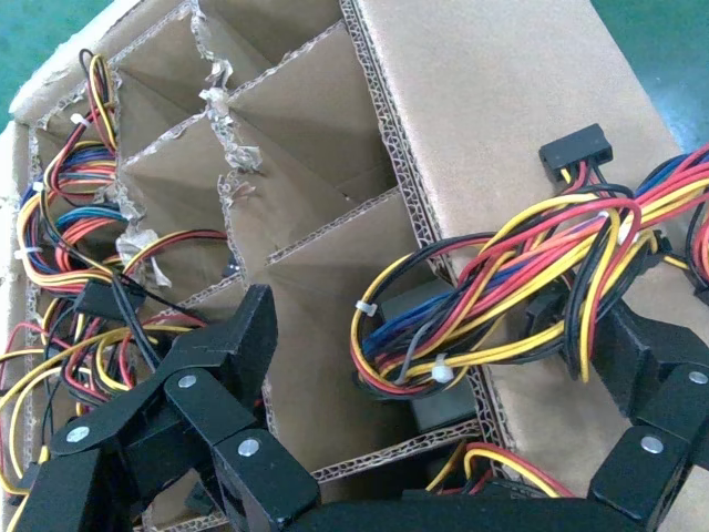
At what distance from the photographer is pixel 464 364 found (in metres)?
0.15

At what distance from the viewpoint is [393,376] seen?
158mm

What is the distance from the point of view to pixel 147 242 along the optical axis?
0.28 meters

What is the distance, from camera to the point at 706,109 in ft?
2.93

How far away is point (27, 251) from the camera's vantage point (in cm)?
30.8

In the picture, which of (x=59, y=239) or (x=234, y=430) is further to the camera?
(x=59, y=239)

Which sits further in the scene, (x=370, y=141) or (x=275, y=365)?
(x=370, y=141)

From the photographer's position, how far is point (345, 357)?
0.825ft

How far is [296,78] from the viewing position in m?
0.25

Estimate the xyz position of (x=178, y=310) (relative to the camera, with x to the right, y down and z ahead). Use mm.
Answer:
(-87, 23, 249)

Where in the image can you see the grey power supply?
(439, 400)

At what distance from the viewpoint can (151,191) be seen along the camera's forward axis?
0.991 feet

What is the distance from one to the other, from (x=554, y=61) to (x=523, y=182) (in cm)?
7.5

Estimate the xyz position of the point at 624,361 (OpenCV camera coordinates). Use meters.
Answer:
(0.071, 0.025, 0.120)

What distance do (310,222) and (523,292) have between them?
171mm

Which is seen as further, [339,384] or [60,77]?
[60,77]

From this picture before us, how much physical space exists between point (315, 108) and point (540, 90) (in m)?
0.12

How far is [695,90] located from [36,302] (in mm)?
1129
